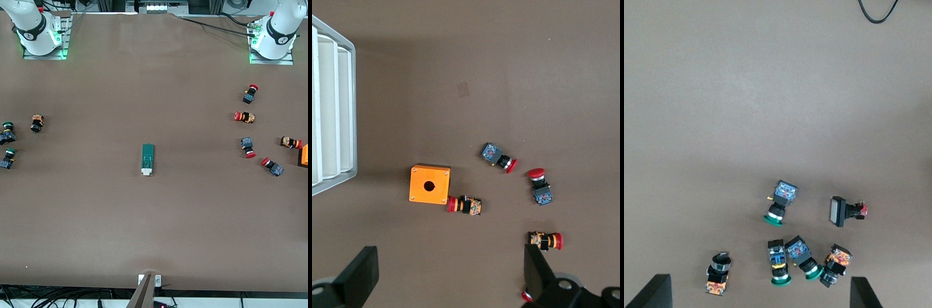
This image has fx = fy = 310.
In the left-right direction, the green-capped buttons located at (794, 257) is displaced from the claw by 3.3 centimetres to the right.
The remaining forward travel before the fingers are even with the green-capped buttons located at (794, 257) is 37.3 centimetres.
